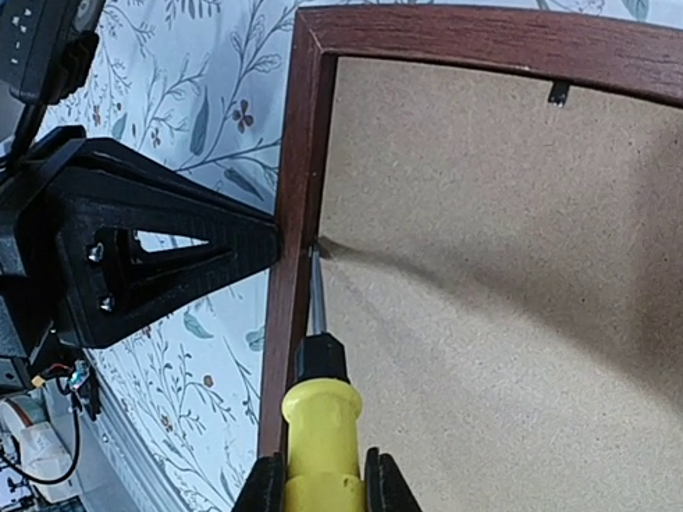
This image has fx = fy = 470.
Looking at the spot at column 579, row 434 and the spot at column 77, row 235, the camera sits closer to the spot at column 579, row 434.
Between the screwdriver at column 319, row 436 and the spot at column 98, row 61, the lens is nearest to the screwdriver at column 319, row 436.
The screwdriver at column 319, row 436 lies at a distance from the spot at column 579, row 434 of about 0.072 m.
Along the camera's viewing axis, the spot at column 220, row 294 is 0.232 m out.
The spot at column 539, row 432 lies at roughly 0.120 m from the camera.
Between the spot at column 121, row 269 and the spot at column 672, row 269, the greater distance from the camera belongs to the spot at column 121, row 269.
